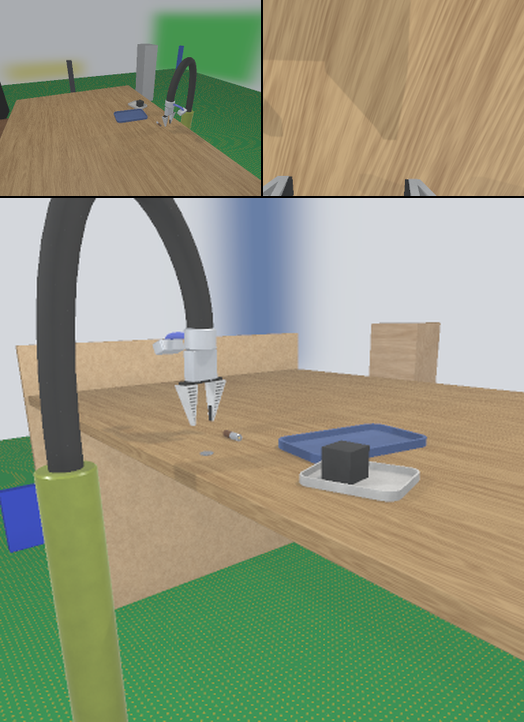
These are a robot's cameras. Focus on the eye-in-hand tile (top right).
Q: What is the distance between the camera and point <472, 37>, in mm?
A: 166 millimetres
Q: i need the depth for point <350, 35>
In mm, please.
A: 163 millimetres
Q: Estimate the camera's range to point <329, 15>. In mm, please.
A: 160 millimetres
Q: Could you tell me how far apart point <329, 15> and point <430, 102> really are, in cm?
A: 6.1 centimetres
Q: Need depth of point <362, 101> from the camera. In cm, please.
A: 17.3 centimetres
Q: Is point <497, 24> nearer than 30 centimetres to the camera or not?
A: yes
